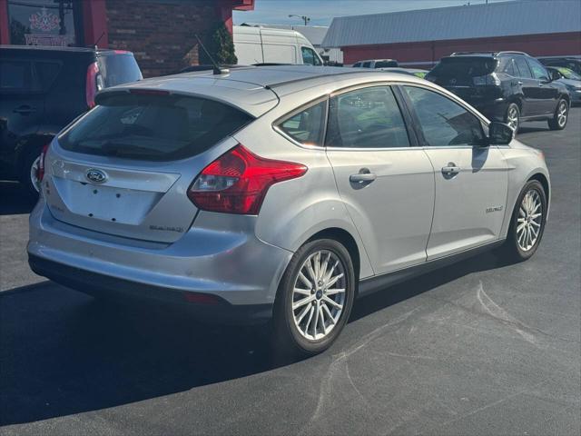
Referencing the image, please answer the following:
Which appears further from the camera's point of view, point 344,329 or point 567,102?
point 567,102

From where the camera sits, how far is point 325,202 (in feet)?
15.3

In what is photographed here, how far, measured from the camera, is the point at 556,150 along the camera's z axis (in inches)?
575

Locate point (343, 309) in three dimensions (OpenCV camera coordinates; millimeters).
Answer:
(329, 565, 4961)

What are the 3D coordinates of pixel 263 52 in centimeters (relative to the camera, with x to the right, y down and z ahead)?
(-75, -465, 2248)

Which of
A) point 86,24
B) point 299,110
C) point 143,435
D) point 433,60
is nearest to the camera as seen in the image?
point 143,435

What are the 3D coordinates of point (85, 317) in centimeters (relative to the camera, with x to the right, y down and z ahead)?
(-139, 68, 546)

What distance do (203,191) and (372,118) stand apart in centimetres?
156

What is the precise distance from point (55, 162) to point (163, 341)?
4.24ft

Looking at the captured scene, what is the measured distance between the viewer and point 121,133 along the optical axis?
15.5 feet

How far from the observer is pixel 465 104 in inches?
248

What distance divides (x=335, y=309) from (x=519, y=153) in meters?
2.62

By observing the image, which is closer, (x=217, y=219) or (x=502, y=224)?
(x=217, y=219)

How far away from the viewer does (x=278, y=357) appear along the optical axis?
15.6 ft

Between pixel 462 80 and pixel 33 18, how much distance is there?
906 centimetres

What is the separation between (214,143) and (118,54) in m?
6.49

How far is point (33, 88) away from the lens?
9.27m

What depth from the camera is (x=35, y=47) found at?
31.1ft

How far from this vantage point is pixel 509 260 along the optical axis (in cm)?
690

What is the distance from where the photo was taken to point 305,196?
455 centimetres

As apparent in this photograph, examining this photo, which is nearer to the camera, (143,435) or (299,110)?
(143,435)

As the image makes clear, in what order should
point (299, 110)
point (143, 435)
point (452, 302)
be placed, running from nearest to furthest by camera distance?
point (143, 435), point (299, 110), point (452, 302)

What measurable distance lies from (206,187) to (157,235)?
14.9 inches
